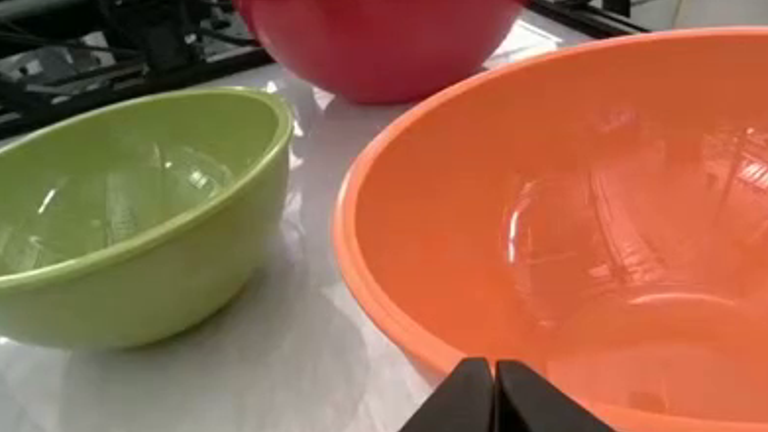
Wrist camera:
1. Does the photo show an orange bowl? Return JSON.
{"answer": true}
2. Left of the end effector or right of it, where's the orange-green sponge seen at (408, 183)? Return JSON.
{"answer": null}
